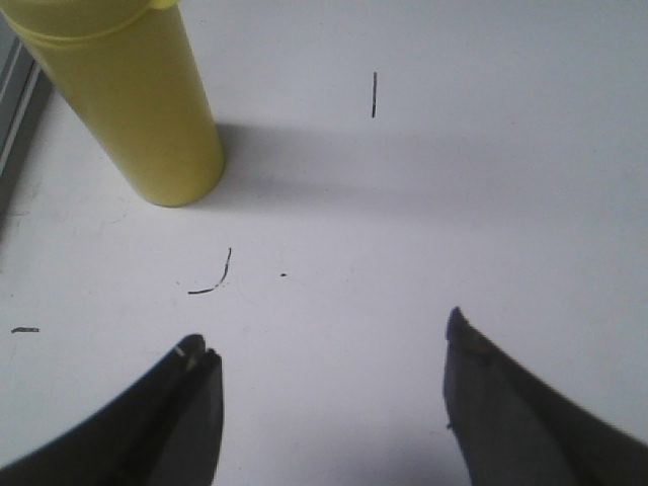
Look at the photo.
Question: Camera-to-spot at pixel column 642, row 69 range?
Answer: About 365 millimeters

Question: Camera-to-yellow bottle at column 133, row 102 range?
Answer: About 220 millimeters

Question: Camera-to-spot at pixel column 547, row 162 range?
Answer: About 333 millimeters

Question: Camera-to-spot at pixel column 86, row 19 range?
Answer: About 177 millimeters

Question: Camera-to-spot at pixel column 456, row 334 range?
Answer: About 109 millimeters

